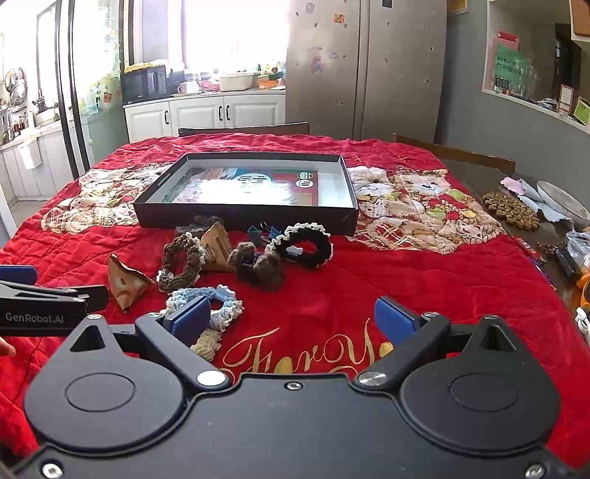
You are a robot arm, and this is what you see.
Need to know how long the brown fuzzy hair clip near x=257, y=268 is before moving on.
Options: 10.9 centimeters | 5.8 centimeters
5.8 centimeters
Which is further off, the black box near x=336, y=210 or the brown fuzzy hair clip near x=257, y=268?
Options: the black box | the brown fuzzy hair clip
the black box
